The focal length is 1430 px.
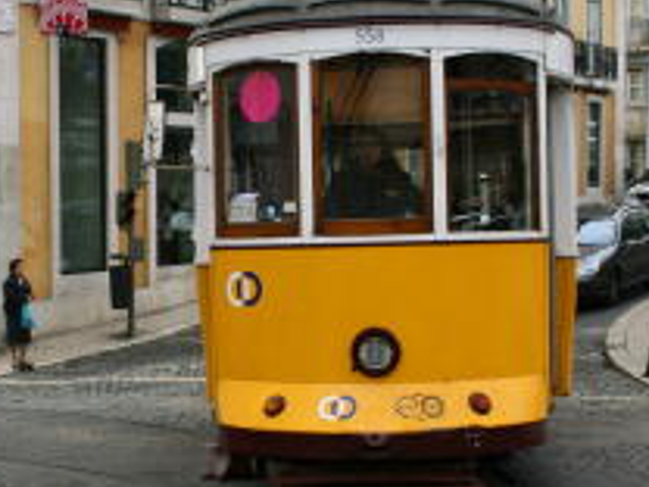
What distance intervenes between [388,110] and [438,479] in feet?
7.22

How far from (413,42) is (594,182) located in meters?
32.0

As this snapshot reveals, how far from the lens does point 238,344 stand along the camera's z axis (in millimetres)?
8558

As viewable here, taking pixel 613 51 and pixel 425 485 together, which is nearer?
pixel 425 485

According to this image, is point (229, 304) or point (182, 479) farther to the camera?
point (182, 479)

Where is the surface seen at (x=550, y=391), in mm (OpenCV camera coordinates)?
(1421, 935, 9104)

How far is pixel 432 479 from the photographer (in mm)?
8546

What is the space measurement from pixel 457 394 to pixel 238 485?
242 centimetres

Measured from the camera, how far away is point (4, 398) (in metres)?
16.4

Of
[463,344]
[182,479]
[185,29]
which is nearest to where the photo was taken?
[463,344]

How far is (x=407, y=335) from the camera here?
8294 mm

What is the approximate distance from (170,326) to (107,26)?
490 centimetres

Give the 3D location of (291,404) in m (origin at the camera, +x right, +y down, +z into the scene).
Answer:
(-0.19, 0.94, 8.33)

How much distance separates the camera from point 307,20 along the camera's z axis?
8.36 m

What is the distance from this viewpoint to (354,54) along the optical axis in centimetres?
838

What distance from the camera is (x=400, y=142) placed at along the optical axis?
840cm

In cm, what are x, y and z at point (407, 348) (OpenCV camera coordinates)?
(47, 60, 830)

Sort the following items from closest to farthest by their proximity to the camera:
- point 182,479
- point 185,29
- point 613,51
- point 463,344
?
1. point 463,344
2. point 182,479
3. point 185,29
4. point 613,51

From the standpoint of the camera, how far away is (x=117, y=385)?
1655 cm

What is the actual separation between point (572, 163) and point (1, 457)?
5.58m

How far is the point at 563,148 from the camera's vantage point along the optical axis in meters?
9.10

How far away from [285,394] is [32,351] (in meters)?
12.8
